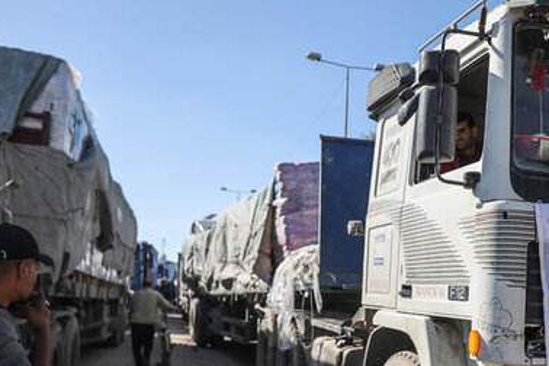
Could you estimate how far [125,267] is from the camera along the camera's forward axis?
15668mm

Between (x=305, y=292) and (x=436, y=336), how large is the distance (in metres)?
3.56

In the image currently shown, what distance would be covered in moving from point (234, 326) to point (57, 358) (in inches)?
188

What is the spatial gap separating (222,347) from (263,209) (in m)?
7.27

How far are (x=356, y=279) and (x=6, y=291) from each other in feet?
14.5

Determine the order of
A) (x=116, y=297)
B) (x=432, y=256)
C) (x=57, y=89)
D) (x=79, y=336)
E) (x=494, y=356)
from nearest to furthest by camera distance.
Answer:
(x=494, y=356), (x=432, y=256), (x=57, y=89), (x=79, y=336), (x=116, y=297)

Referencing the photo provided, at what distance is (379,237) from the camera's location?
16.8ft

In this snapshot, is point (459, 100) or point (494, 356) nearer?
point (494, 356)

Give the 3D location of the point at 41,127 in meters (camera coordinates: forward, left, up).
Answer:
(7.12, 2.18, 0.49)

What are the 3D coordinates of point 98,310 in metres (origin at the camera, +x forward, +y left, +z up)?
(12.24, 3.01, -2.26)

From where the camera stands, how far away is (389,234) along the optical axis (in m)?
4.88

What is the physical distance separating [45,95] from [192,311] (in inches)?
470

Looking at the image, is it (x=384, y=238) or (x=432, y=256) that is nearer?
(x=432, y=256)

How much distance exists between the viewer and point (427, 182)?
14.1 ft

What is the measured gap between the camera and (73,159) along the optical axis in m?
7.67

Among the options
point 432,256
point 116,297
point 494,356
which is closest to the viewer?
point 494,356

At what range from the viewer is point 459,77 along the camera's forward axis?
4.12 metres

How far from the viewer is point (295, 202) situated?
943cm

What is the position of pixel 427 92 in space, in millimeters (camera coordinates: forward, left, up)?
(3683, -844, 491)

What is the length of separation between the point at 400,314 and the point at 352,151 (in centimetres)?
303

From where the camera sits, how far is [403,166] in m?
4.81

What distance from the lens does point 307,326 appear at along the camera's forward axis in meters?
7.04
